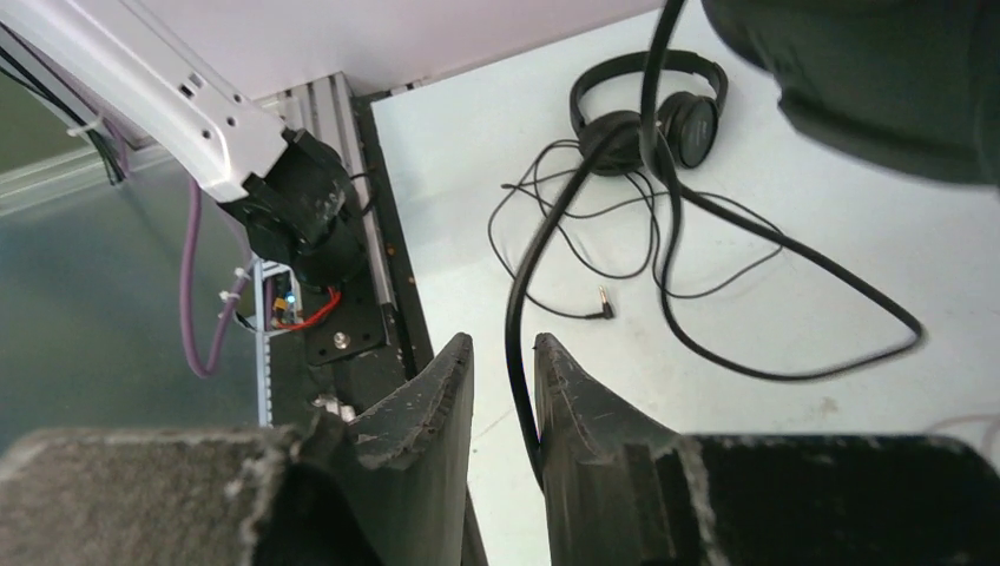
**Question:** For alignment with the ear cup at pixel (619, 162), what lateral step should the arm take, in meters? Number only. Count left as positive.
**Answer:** -0.108

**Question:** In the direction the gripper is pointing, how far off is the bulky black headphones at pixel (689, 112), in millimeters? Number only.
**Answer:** 319

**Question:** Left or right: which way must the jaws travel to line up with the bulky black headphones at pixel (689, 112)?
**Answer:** right

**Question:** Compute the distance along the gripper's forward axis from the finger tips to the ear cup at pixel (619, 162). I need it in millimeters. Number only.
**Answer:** 305

